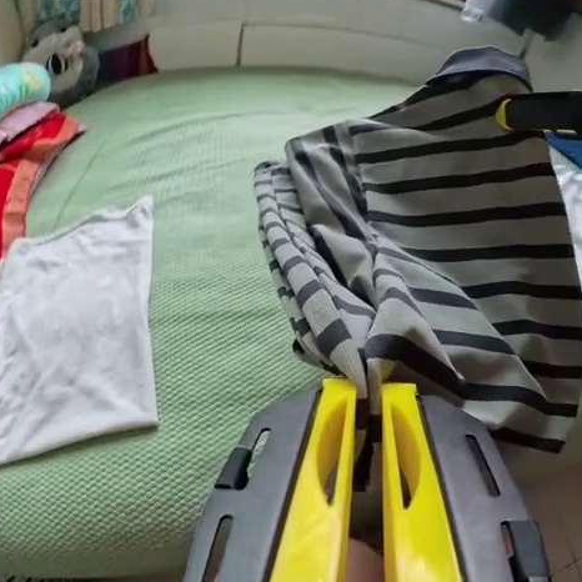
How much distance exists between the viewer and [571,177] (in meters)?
0.518

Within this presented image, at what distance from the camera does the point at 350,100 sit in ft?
4.040

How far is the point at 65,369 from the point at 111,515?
19.9 centimetres

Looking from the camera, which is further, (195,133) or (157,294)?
(195,133)

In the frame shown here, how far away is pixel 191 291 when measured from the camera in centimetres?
50.5

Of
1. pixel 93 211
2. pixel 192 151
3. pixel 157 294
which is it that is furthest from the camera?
pixel 192 151

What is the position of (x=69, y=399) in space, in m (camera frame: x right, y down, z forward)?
(-0.288, 0.112, 0.395)

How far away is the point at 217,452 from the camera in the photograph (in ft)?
1.196

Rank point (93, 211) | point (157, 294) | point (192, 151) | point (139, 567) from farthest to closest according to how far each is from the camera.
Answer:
1. point (192, 151)
2. point (93, 211)
3. point (157, 294)
4. point (139, 567)

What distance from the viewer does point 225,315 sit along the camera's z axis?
0.479 meters

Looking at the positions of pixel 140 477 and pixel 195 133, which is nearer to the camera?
pixel 140 477

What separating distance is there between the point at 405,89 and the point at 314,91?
0.486 m

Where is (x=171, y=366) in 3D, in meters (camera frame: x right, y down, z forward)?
(-0.153, 0.087, 0.432)

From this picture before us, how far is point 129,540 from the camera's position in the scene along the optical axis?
1.023 ft

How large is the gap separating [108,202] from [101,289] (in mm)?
283

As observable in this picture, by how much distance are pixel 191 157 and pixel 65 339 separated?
0.517m

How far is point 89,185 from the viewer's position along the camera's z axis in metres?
0.768

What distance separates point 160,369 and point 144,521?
0.184 metres

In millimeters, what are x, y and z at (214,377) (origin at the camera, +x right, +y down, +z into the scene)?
(-96, 101, 422)

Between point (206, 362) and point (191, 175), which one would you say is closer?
point (206, 362)

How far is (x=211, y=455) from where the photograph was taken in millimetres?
363

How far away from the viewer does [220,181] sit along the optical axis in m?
0.715

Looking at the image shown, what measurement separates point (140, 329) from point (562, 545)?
1.188 meters
